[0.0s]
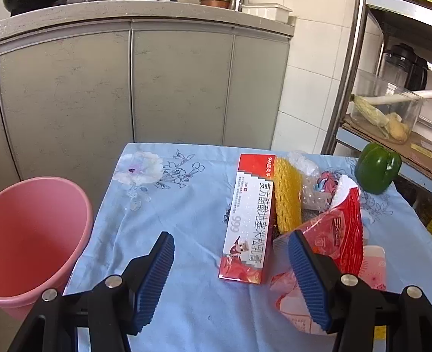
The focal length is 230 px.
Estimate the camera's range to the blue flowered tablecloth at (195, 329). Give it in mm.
171 mm
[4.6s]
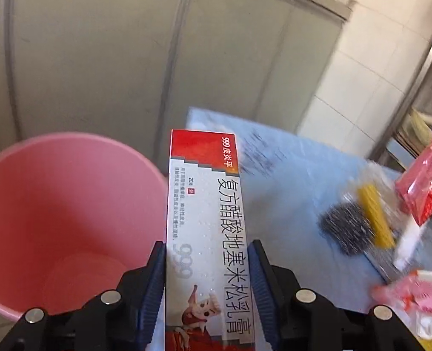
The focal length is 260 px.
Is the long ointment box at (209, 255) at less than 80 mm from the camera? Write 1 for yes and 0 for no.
0
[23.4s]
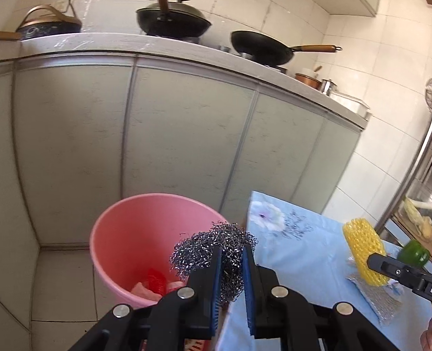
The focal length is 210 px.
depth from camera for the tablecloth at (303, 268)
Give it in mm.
298 mm
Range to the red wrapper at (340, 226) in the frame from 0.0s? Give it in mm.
166 mm
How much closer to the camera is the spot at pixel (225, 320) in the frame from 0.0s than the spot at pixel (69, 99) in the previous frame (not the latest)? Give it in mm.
343 mm
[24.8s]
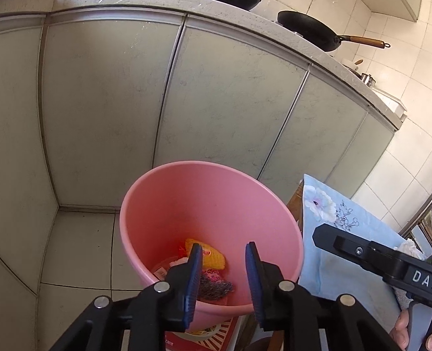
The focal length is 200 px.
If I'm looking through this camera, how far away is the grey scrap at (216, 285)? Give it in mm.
320 mm
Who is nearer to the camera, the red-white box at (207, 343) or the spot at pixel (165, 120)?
the red-white box at (207, 343)
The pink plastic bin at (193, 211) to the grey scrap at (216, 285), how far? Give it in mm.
139 mm
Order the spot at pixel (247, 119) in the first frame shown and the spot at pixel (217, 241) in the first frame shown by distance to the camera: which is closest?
the spot at pixel (217, 241) in the first frame shown
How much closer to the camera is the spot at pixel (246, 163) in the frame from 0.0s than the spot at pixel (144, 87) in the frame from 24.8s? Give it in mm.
219 mm
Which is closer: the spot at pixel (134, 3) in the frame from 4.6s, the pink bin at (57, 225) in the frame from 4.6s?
the pink bin at (57, 225) in the frame from 4.6s
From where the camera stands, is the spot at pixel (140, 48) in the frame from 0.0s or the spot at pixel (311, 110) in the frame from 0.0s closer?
the spot at pixel (140, 48) in the frame from 0.0s
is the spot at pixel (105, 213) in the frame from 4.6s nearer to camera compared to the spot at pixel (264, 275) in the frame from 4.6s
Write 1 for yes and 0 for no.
0
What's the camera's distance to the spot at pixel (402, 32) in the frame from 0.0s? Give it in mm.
541 mm
